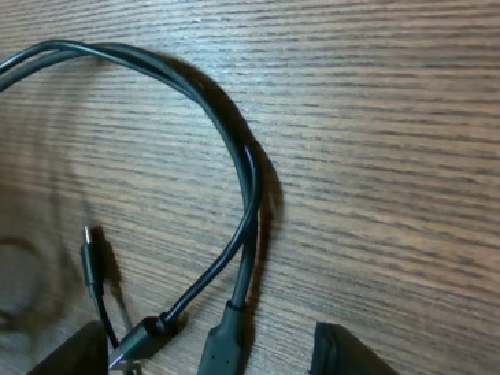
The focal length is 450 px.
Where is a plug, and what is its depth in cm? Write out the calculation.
Position in the image: (219, 366)
Edge pixels: (202, 352), (241, 362)
Size in pixels = sqrt((241 - 202)^2 + (362 - 352)^2) = 40 px
True size: about 1.3 cm
Depth = focal length * true size / size in pixels = 450 * 1.3 / 40 = 14.6 cm
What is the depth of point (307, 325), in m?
0.130
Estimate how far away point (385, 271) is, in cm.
11.6
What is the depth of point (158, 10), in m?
0.151
